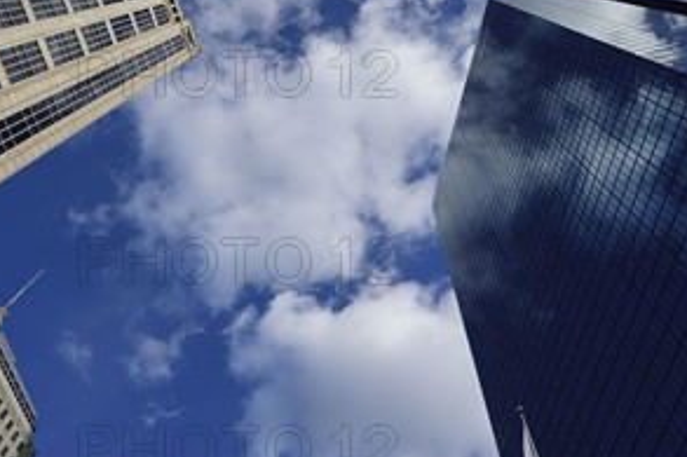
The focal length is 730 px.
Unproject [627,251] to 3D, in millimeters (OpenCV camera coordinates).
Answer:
(29602, 2009, 79563)

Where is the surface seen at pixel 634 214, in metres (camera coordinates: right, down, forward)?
(29.88, -1.87, 77.88)

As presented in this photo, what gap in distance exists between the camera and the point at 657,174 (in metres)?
72.4

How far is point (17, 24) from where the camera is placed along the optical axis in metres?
60.1

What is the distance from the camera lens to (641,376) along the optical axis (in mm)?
75615

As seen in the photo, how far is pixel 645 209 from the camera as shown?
75062 millimetres

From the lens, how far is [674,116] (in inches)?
2720

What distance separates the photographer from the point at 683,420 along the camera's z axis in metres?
67.6

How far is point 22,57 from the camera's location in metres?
60.0

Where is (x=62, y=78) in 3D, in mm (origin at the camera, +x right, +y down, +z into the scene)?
(-26067, -13980, 65392)

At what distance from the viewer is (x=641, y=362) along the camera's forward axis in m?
75.6

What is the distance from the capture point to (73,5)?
7084cm
